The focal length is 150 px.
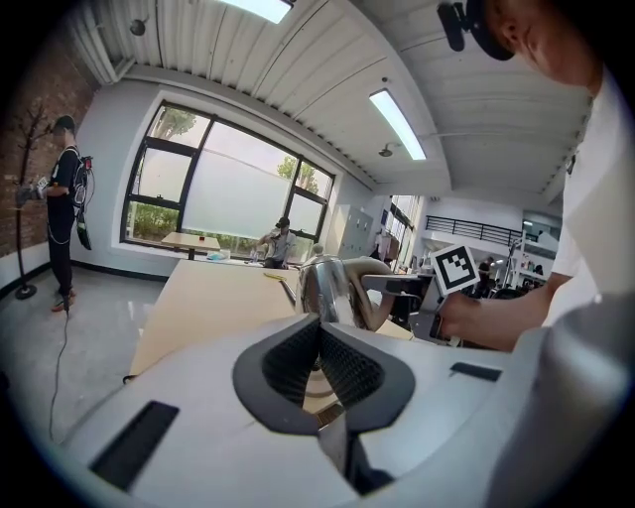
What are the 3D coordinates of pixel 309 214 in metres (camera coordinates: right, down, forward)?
(-0.187, -0.768, 3.091)

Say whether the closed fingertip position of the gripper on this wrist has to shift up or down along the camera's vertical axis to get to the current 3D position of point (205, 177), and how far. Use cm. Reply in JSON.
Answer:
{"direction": "up", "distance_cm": 118.6}

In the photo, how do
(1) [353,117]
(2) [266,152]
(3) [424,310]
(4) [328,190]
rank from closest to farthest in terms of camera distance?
(3) [424,310] < (1) [353,117] < (2) [266,152] < (4) [328,190]

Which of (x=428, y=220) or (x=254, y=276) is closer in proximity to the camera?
(x=254, y=276)

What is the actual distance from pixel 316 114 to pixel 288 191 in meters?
1.41

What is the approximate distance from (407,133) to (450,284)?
196.6cm

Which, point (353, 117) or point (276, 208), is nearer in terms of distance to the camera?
point (353, 117)

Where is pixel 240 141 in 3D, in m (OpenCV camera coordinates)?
(-1.272, -1.812, 1.977)

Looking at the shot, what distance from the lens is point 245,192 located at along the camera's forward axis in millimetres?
2281

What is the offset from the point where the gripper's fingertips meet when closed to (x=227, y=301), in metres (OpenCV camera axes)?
(-0.389, 0.158, 0.451)

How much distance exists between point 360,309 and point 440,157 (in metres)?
2.67

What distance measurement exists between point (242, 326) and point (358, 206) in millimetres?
3608

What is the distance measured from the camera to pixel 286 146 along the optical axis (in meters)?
2.41

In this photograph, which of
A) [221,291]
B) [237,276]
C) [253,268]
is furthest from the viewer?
[253,268]

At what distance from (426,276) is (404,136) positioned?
199.1 cm

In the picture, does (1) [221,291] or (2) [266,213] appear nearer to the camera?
(1) [221,291]

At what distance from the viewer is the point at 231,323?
0.44 meters

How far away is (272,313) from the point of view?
0.58 metres

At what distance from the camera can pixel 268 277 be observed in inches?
38.71

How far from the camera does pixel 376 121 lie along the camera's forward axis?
1.63 m

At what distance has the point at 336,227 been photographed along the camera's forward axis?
2.98 m

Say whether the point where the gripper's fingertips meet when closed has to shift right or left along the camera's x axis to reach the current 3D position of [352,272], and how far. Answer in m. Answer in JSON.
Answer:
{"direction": "right", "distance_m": 0.057}

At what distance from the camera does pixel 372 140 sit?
207.3 cm

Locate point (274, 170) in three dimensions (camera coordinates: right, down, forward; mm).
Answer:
(-790, -1472, 2466)

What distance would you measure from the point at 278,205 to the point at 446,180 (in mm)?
3257

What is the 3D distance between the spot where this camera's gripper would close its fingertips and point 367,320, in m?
0.17

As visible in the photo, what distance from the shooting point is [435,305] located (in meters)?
0.19
